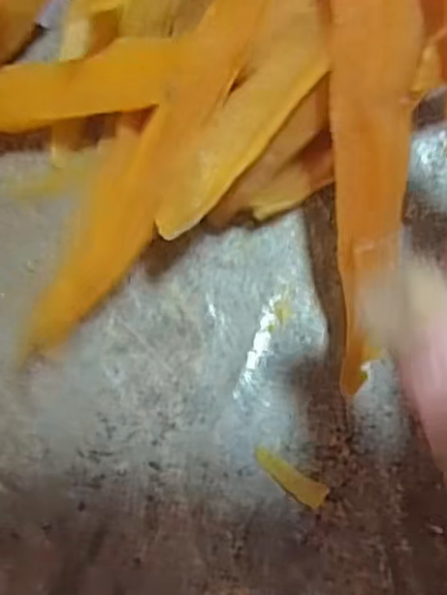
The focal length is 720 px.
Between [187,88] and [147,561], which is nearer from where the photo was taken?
[187,88]

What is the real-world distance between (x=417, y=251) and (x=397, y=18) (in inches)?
2.85

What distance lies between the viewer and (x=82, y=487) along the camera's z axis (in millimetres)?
216

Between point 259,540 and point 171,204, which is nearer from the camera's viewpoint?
point 171,204

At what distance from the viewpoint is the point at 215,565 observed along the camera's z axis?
0.699ft

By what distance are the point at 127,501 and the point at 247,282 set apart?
0.074 metres

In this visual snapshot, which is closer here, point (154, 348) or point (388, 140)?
point (388, 140)

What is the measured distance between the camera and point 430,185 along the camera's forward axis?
0.717ft

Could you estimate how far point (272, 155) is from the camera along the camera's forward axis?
191mm

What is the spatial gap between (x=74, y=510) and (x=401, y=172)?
0.135 meters

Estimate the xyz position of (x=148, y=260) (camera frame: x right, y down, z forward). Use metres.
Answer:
(-0.023, -0.012, 0.220)

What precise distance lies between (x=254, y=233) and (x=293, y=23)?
0.063m

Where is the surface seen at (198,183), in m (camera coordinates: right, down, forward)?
(-0.006, -0.029, 0.180)

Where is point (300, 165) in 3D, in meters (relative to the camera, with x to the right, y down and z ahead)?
(0.022, -0.038, 0.207)

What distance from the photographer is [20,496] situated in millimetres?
217

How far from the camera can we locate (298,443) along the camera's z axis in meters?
0.214

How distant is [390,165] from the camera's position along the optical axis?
0.182 metres

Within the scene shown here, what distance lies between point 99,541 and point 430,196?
14.3 centimetres

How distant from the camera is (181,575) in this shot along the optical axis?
8.41 inches

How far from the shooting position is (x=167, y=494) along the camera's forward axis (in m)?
0.214

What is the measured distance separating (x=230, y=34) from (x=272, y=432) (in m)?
0.113
